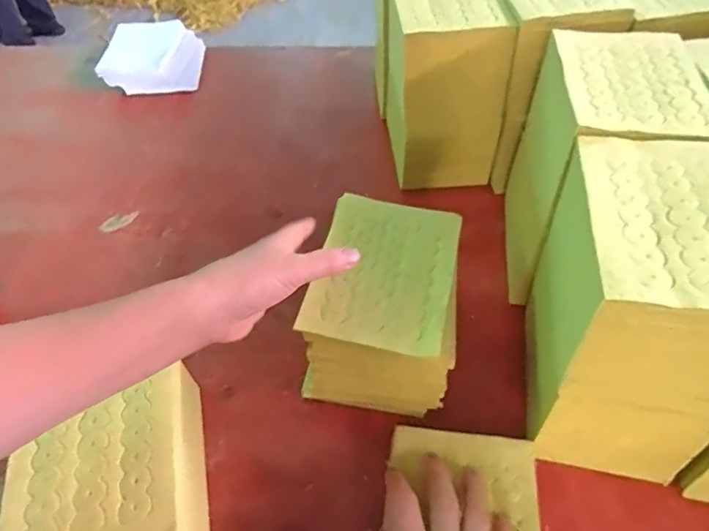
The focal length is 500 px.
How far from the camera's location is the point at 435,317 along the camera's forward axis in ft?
1.331

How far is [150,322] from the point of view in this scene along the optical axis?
0.319 meters

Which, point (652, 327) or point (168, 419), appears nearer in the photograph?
point (652, 327)

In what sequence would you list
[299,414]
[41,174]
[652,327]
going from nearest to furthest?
[652,327], [299,414], [41,174]

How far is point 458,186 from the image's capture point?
0.676 meters

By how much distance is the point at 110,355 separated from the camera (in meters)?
0.310

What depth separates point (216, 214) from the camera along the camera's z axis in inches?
25.49

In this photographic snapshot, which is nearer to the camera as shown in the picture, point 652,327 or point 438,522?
point 652,327

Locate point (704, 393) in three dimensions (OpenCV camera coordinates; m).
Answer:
(0.240, 0.088, 0.341)

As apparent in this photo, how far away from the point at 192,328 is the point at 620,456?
36.2 centimetres

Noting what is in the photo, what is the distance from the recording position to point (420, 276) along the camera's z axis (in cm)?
43.4

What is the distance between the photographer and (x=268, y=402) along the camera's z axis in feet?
1.592

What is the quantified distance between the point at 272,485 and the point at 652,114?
1.465 ft

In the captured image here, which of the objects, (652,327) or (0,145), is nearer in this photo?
(652,327)

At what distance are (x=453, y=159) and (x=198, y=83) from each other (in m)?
0.480

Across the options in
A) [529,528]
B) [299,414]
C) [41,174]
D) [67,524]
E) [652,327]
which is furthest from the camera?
[41,174]

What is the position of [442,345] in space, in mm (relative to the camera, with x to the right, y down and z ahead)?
(69, 63, 390)

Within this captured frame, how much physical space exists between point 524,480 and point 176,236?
1.559ft

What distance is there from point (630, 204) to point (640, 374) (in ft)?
0.383

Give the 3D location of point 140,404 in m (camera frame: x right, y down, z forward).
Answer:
(-0.166, 0.109, 0.387)

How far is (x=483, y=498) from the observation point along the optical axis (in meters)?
0.385

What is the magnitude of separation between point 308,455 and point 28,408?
242 mm

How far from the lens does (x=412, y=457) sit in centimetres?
42.6
